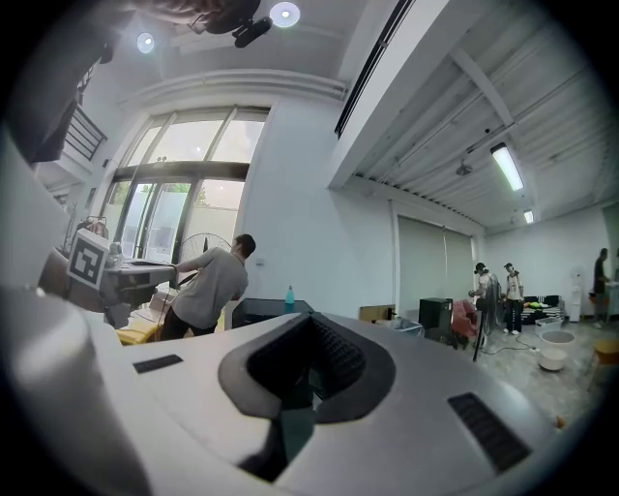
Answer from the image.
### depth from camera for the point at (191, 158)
Looks like 2.11 m.

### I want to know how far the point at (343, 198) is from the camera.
I'd say 2.18 m.

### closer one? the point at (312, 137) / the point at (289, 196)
Going with the point at (289, 196).

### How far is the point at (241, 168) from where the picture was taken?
Its depth is about 2.19 m.

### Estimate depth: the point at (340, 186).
The camera is 2.09 m from the point at (340, 186).

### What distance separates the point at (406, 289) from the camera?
Looks like 2.33 m.

